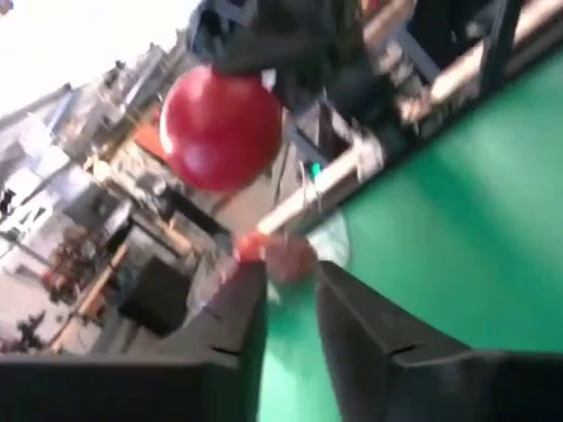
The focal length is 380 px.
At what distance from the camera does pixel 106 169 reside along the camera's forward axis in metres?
4.601

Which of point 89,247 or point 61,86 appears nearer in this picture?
point 89,247

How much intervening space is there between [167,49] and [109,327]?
356.2cm

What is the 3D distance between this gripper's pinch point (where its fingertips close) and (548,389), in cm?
7.6

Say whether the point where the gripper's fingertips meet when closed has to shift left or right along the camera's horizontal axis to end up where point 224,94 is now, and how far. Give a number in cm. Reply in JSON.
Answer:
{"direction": "left", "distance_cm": 3.3}

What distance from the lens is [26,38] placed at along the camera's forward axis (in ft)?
11.911

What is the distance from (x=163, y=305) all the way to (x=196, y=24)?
3.724m

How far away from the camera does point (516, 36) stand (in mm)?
533

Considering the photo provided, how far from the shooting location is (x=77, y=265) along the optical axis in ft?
13.616

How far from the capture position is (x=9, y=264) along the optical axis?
12.831ft

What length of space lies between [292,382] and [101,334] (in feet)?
12.806

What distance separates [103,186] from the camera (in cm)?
436.0

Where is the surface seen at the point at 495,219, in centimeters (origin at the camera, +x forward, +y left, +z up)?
(38.2, -20.9, -0.9)

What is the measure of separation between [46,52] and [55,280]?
98.80 inches

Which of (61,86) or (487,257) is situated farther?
(61,86)

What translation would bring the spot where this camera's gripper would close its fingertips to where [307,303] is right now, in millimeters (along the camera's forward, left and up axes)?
(429, -32, -110)

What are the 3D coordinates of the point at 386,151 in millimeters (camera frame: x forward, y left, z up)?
(604, -163, 93)

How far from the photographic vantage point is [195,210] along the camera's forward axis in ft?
10.827

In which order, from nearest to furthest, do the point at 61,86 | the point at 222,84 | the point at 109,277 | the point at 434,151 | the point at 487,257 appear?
the point at 222,84 < the point at 487,257 < the point at 434,151 < the point at 109,277 < the point at 61,86

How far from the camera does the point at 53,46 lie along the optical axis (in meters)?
4.036

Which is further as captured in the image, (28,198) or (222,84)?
(28,198)

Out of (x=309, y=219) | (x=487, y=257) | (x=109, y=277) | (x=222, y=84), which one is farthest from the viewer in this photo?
(x=109, y=277)

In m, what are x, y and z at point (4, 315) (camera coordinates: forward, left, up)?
(3.732, 2.876, -1.088)

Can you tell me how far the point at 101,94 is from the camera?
4.763 m

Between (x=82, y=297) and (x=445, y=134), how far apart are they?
14.074 feet

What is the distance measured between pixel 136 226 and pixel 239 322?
473.5cm

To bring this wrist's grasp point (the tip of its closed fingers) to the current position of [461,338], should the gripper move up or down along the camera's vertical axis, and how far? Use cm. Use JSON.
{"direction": "down", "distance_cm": 8.7}
